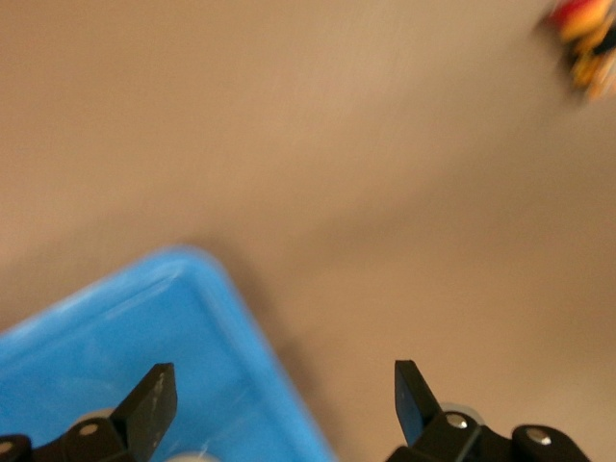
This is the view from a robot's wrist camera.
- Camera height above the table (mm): 288
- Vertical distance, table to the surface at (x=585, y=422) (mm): 0
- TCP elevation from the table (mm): 132
